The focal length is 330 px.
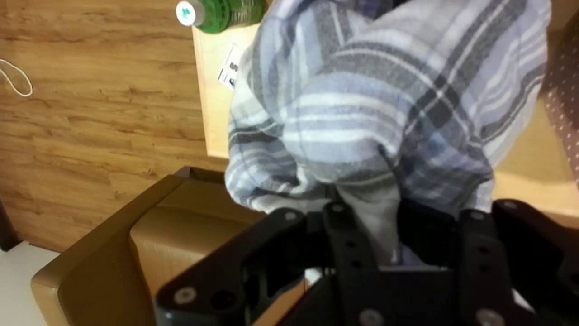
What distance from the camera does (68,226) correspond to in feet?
7.06

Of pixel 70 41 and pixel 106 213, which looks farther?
pixel 106 213

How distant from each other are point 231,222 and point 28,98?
1489 mm

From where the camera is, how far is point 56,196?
2060 millimetres

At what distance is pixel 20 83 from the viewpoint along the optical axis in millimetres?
1763

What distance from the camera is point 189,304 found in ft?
0.27

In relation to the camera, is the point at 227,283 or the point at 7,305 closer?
the point at 227,283

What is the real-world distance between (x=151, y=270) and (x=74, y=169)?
113.7 cm

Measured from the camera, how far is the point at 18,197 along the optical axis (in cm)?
220.0

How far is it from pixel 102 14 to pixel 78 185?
3.410 ft

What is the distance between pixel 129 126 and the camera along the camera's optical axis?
164.0 centimetres

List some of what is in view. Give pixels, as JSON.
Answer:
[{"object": "cloth", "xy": [362, 104]}]

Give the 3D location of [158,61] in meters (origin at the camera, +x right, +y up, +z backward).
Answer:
(-0.568, 0.438, -1.422)

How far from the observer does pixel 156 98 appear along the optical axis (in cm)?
151.3

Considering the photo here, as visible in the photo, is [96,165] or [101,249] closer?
[101,249]

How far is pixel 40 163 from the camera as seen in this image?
1.98 meters

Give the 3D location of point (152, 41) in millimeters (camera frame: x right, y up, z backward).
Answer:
(-580, 512, -1389)

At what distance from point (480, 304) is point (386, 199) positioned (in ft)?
0.19
